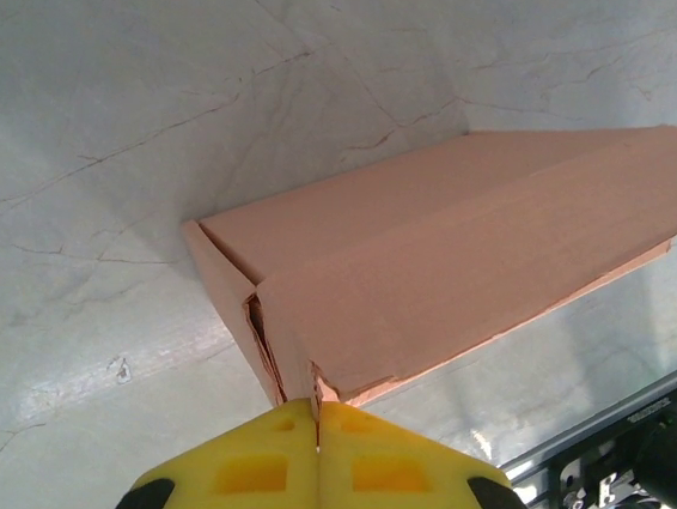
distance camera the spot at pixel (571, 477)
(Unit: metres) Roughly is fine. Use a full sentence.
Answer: From the lens, the spot at pixel (571, 477) is about 0.36m away.
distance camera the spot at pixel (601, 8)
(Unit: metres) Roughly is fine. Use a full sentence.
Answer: From the lens, the spot at pixel (601, 8) is about 0.26m away.
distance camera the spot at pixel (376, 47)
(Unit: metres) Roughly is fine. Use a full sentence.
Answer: From the lens, the spot at pixel (376, 47) is about 0.21m away.
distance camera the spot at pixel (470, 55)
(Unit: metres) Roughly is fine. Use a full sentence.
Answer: From the lens, the spot at pixel (470, 55) is about 0.23m away.
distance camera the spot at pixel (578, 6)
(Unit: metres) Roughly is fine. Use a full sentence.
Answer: From the lens, the spot at pixel (578, 6) is about 0.25m away.
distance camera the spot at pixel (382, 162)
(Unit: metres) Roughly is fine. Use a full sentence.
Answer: From the lens, the spot at pixel (382, 162) is about 0.22m away.
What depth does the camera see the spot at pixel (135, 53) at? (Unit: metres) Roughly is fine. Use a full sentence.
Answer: The camera depth at the spot at pixel (135, 53) is 0.17m.
